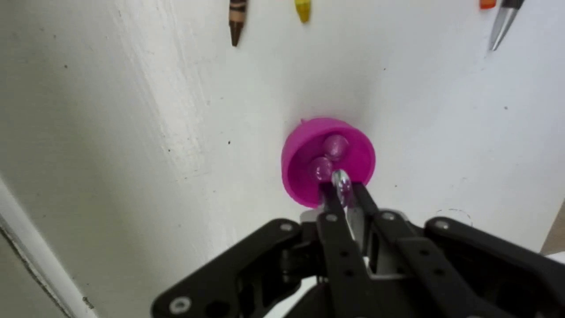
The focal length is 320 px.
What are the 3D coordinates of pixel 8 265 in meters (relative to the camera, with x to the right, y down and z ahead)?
(-0.193, 0.072, 0.226)

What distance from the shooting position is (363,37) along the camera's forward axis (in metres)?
0.192

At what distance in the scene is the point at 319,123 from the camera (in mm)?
197

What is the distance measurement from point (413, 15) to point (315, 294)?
0.173 meters

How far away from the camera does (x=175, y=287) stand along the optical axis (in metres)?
0.091

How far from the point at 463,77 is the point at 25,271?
33.5cm

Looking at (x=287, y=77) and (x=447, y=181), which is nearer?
(x=287, y=77)

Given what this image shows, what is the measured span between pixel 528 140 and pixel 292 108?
198 mm

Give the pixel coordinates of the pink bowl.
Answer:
(291,153)

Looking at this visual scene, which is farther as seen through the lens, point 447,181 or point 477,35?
point 447,181

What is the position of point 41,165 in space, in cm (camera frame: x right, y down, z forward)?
(-14.7, 0.3, 19.6)

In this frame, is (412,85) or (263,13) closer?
(263,13)

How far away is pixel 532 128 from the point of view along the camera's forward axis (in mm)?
253

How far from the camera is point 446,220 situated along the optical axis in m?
0.122

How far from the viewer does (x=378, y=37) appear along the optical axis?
19.3 cm

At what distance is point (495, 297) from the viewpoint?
10.2 cm

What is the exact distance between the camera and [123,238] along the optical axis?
23.4cm

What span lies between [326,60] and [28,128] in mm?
176
